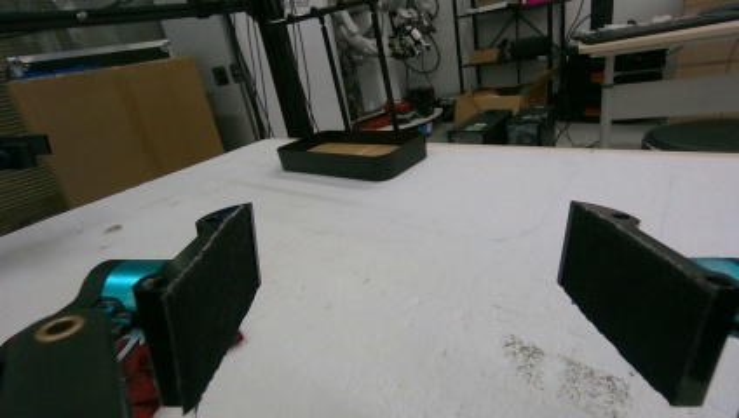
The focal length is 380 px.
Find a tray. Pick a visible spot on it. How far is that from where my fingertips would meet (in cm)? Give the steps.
Where the fingertips would meet: pixel (399, 230), depth ≈ 11.2 cm
Tray: pixel (379, 161), depth ≈ 41.4 cm
Ahead = object depth - fingertip depth = 41.4 - 11.2 = 30.2 cm
Right of the fingertips ≈ 0.2 cm
Down from the fingertips ≈ -5.8 cm
Distance = √(ahead² + right² + down²) = √(30.2² + 0.2² + (-5.8)²) = 30.8 cm
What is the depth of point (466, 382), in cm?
16.8
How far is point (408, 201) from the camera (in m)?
0.361
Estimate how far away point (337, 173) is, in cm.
46.2
